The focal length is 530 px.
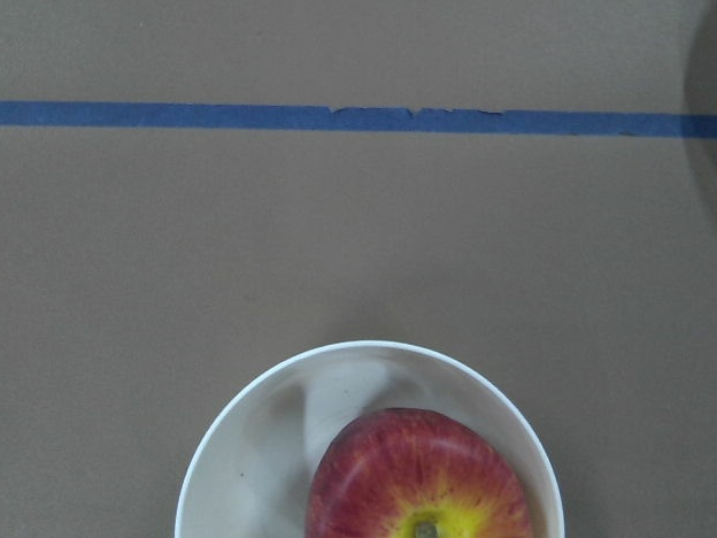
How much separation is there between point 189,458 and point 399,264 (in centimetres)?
11.1

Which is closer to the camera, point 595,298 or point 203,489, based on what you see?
point 203,489

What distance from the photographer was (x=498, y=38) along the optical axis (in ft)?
0.699

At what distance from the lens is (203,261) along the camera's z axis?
20.9 cm

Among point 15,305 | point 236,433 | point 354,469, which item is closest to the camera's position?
point 354,469

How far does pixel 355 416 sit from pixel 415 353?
1.72 inches

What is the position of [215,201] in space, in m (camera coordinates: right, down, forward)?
(-0.056, -0.026, 0.210)

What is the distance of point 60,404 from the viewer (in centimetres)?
20.6

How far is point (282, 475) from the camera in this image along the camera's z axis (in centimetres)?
19.6

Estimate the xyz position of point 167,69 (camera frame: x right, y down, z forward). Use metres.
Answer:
(-0.075, -0.079, 0.210)

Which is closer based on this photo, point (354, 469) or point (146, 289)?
point (354, 469)

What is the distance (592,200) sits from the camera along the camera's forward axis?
0.212 meters

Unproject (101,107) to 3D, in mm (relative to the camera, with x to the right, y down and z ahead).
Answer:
(-101, -63, 210)

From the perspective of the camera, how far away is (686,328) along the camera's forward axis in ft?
0.692

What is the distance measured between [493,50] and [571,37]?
3.2cm

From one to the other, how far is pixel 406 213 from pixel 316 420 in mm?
86

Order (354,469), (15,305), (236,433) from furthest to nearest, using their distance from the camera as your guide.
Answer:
(15,305) > (236,433) > (354,469)

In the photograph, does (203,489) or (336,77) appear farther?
(336,77)

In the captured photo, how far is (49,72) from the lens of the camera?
0.209 meters

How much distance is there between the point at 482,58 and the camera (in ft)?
0.699

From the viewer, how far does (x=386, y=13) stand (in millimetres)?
213

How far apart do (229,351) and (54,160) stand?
0.332 ft

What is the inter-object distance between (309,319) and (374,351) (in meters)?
0.044
